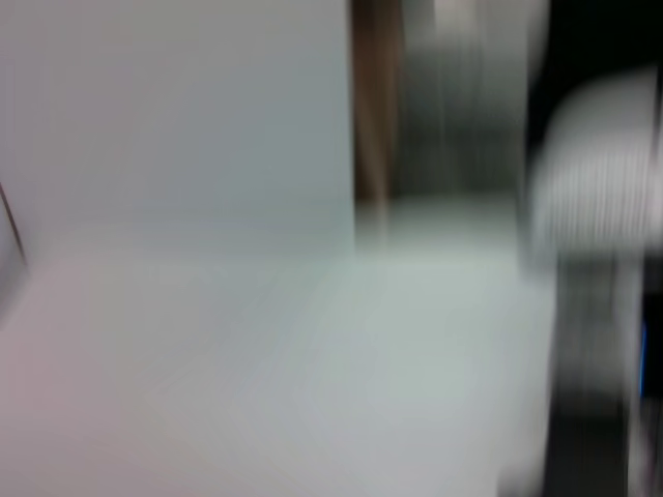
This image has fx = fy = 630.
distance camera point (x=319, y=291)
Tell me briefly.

Close to 56.7 cm.

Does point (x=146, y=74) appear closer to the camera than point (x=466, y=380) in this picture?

No

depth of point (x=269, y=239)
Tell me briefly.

About 62.4 cm from the camera.

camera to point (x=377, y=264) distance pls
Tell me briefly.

It's 58.8 cm away.

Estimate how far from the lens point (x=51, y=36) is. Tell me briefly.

I'd say 58.8 cm.

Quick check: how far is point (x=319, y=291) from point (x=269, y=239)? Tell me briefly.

8.9 cm

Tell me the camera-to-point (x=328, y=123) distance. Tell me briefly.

Around 63.0 cm.

